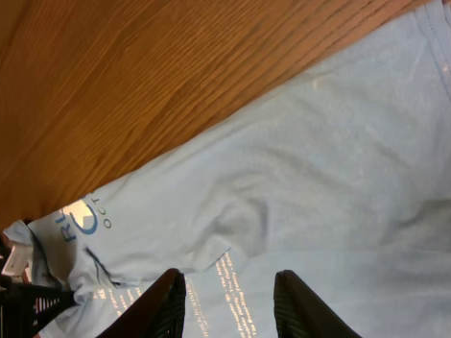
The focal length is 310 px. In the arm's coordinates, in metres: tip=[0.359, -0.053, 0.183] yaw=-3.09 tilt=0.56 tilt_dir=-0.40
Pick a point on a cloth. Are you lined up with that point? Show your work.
Cloth: pixel (347, 186)
Spot straight below the gripper: (343, 176)
Offset right in the picture ~ 0.005 m
Offset up in the picture ~ -0.008 m
Picture right, in the arm's axes = (cos(yaw), sin(yaw)) = (cos(-3.09), sin(-3.09)) = (-0.999, -0.052)
Picture up, in the arm's axes = (-sin(yaw), cos(yaw)) = (0.052, -0.999)
Move = offset right * picture right + offset up * picture up = 0.005 * (-0.999, -0.052) + (-0.008) * (0.052, -0.999) = (-0.005, 0.008) m
Target = tip + move = (0.359, -0.053) + (-0.005, 0.008) = (0.354, -0.045) m
Length of the move = sqrt((-0.005)**2 + 0.008**2) = 0.009 m
Lined up (within 0.02 m)? 0.009 < 0.02, so yes
